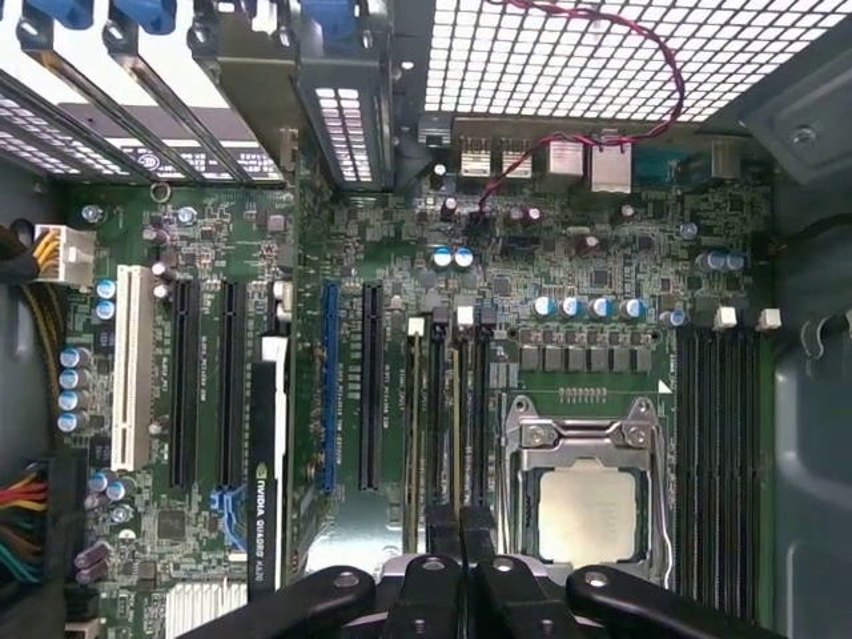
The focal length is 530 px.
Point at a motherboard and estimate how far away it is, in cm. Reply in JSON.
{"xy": [321, 366], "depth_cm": 20.8}
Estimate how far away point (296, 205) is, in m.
0.16
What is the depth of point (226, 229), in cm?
23.5
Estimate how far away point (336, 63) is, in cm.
13.0
